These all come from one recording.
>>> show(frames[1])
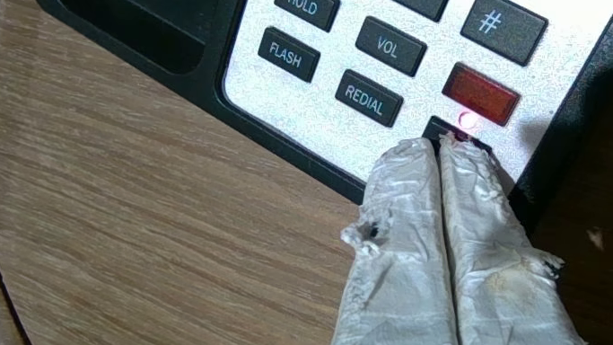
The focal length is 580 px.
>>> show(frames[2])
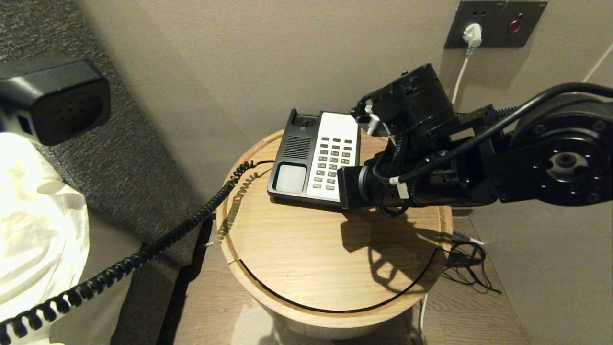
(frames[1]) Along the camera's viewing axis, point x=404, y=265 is 8.6 cm out.
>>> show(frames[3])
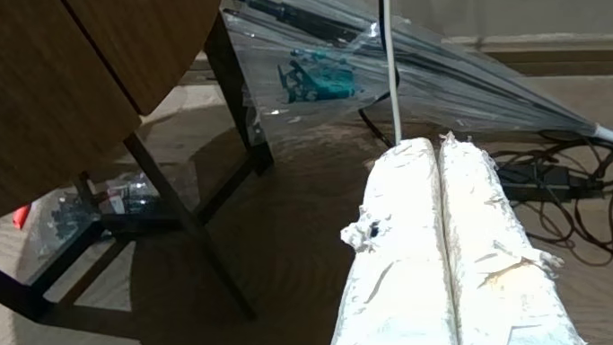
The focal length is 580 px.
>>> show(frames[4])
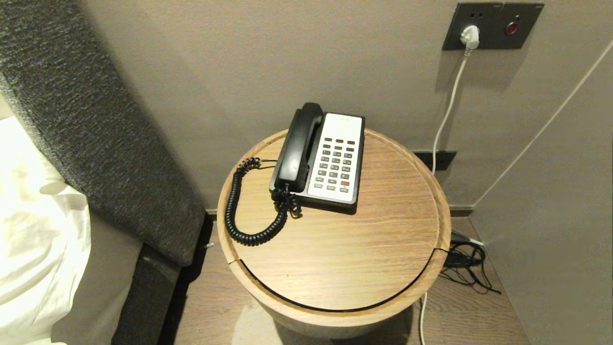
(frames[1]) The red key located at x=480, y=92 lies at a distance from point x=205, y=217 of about 10.0 cm.
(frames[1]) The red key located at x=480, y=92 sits 11.5 cm from the camera.
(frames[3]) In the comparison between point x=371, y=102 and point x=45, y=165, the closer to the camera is point x=45, y=165.
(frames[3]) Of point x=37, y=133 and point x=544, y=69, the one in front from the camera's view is point x=37, y=133.
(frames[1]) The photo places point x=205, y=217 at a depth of 18.4 cm.
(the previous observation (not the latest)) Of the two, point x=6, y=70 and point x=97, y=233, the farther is point x=97, y=233.
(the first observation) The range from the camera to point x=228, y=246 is 18.1 cm.
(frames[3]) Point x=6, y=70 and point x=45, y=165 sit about 6.8 cm from each other.
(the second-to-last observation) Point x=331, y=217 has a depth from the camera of 80.9 cm.
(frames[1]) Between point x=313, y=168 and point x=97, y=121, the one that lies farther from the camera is point x=97, y=121.
